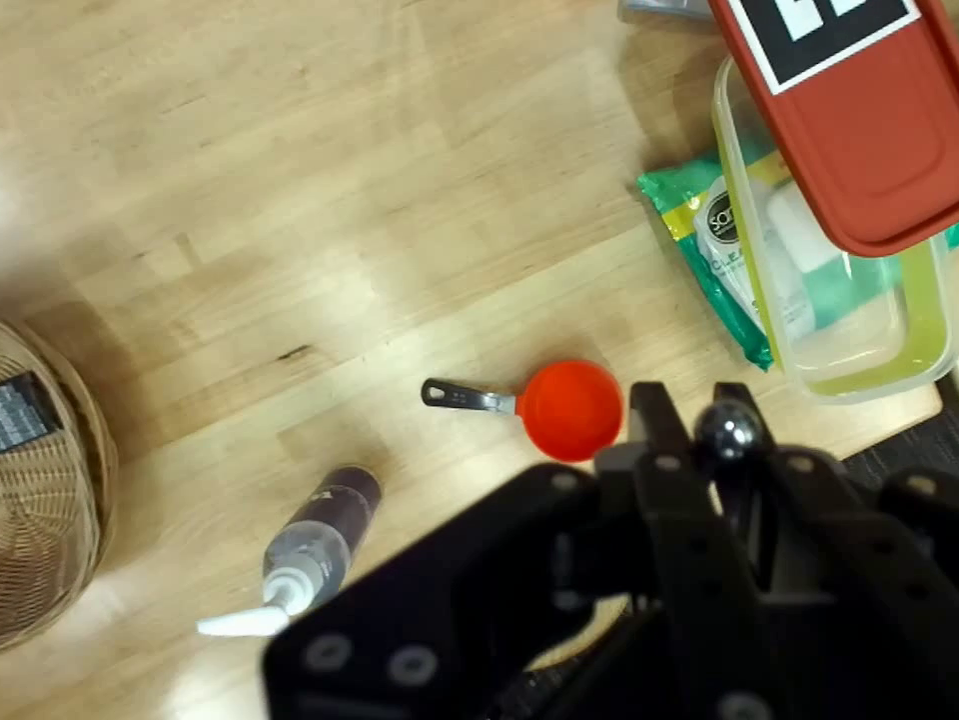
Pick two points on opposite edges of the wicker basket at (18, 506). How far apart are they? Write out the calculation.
Actual size ≈ 20.9 cm
Opposite edges: (19, 326), (19, 641)
Size in pixels = 641 − 326 = 315 px
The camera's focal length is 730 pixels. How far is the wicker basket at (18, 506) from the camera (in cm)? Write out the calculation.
Distance from the camera = focal length × actual size ÷ size in pixels = 730 × 20.9 ÷ 315 = 48.4 cm
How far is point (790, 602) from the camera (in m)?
0.098
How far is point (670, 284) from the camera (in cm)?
56.3
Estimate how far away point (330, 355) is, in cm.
55.0
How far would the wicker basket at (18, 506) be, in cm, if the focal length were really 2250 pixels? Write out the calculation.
Distance from the camera = focal length × actual size ÷ size in pixels = 2250 × 20.9 ÷ 315 = 149.3 cm
